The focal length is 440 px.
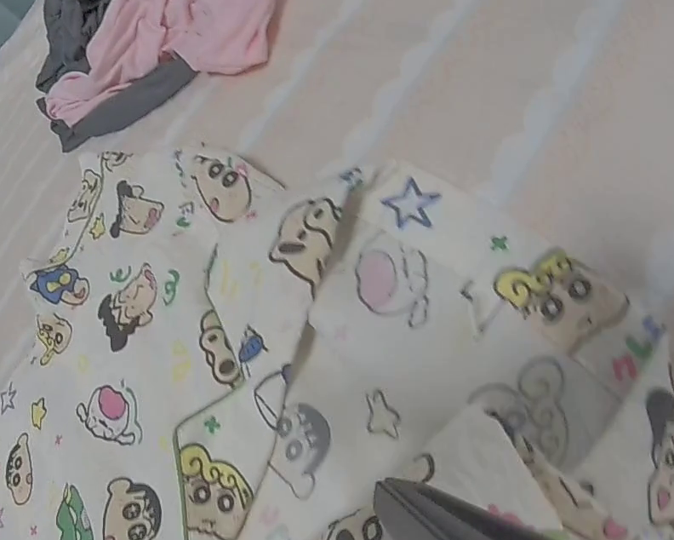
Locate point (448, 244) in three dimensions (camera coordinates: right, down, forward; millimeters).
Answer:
(48, -11, 201)

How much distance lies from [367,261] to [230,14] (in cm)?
22.5

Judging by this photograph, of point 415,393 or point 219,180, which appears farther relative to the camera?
point 219,180

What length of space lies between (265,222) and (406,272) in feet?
0.234

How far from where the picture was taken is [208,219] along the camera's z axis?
249mm

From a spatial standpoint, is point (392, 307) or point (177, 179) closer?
point (392, 307)

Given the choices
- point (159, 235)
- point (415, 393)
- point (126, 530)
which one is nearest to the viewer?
point (415, 393)

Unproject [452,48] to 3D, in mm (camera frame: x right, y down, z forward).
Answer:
(70, -119, 242)

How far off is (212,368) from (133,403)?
0.219 ft

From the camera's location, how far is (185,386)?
0.742ft

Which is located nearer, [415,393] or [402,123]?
[415,393]

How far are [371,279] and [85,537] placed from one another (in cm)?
22.9

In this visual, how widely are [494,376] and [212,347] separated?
13.5 cm

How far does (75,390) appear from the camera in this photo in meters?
0.261

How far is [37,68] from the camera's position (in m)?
0.588

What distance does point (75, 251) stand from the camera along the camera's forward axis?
1.039 ft

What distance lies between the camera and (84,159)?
0.343m

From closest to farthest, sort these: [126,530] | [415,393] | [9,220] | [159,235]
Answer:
[415,393], [126,530], [159,235], [9,220]

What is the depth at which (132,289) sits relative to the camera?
0.880 ft

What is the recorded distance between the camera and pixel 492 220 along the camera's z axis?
0.197m

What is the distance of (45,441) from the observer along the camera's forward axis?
25.2 centimetres

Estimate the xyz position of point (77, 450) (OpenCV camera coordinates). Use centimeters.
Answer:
(-15.6, 11.9, 23.4)

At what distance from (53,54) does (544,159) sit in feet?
1.756
